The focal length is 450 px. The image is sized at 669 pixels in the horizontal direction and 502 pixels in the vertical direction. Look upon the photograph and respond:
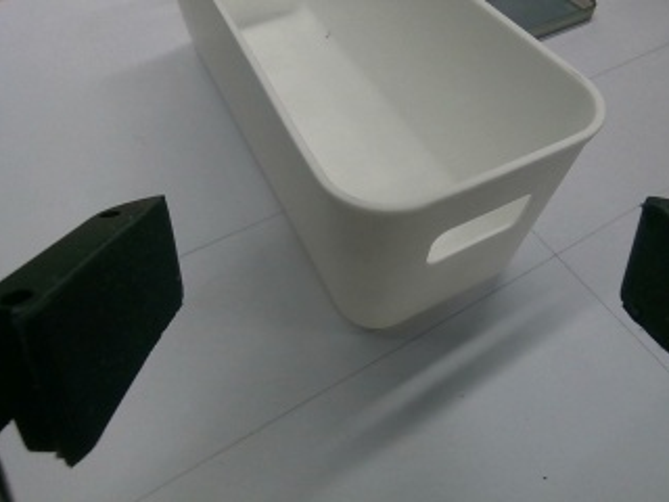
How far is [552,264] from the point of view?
21.0 centimetres

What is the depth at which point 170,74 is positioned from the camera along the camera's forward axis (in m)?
0.306

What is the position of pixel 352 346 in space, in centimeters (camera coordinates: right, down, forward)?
(0.8, 4.1, 19.4)

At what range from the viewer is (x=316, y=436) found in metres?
0.174

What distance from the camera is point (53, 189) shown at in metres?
0.253

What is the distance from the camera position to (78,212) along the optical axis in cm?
24.3

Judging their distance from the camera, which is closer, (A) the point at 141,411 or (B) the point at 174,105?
(A) the point at 141,411

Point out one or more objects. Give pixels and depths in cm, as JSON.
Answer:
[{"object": "bin", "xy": [400, 134], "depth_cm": 26.0}]

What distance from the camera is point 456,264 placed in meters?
0.165

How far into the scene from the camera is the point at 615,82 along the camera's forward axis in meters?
0.283

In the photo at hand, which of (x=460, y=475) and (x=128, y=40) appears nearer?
(x=460, y=475)

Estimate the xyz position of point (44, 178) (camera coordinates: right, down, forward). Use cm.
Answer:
(-15.7, -3.9, 25.8)

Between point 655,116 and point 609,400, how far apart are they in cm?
19.2

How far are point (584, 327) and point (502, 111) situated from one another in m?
0.101

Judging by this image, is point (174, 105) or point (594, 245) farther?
point (174, 105)

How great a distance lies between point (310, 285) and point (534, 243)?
112mm

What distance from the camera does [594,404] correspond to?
173 mm

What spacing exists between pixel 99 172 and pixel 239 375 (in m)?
0.147
